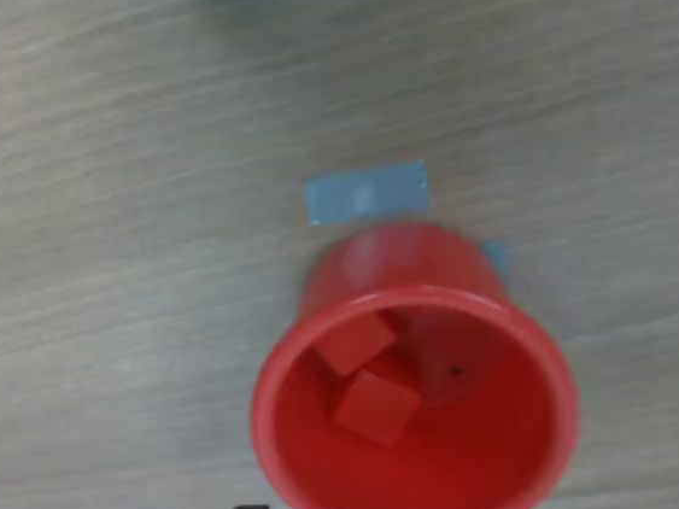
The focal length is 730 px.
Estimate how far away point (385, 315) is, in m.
0.276
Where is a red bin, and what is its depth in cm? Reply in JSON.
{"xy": [416, 415], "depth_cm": 28.9}
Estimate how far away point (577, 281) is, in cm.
27.5
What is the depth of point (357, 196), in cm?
26.4
